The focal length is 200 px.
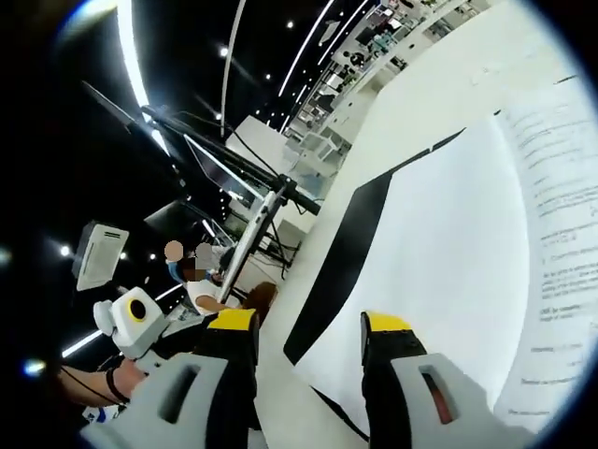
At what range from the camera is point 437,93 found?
0.25 metres

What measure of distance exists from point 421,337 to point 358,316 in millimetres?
81

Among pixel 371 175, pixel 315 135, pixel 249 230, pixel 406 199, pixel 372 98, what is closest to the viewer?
pixel 406 199

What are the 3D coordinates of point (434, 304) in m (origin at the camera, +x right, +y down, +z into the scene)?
(0.090, 0.054, 0.112)

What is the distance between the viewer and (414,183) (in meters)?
0.21

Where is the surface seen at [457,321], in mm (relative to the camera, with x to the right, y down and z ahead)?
(94, 58, 87)

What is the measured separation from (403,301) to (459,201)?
0.10 m

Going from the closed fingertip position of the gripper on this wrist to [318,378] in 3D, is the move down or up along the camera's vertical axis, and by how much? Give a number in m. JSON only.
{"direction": "down", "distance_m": 0.096}

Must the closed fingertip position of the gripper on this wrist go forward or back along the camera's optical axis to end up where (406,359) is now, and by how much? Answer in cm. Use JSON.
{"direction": "back", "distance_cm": 6.6}

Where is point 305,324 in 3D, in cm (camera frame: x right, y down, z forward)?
(-0.3, 13.8, 26.3)

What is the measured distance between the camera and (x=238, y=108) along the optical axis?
3.74m

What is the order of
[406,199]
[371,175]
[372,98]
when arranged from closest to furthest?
[406,199] → [371,175] → [372,98]

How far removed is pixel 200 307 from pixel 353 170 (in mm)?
1258

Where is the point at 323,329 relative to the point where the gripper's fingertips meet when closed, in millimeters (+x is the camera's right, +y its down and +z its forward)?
(16, 60, 91)

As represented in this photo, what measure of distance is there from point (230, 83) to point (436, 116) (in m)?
4.17

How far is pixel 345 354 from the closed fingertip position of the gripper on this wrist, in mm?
75

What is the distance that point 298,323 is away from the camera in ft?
0.92

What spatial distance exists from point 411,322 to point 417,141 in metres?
0.26

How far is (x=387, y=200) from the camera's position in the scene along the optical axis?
252 millimetres

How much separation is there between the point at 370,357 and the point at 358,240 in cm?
20.9

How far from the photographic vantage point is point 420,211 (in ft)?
0.59

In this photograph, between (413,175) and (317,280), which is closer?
(413,175)

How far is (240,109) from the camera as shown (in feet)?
12.65

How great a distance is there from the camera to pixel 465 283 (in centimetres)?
9.6

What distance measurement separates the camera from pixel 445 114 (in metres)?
0.21

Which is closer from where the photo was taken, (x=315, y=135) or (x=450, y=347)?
(x=450, y=347)
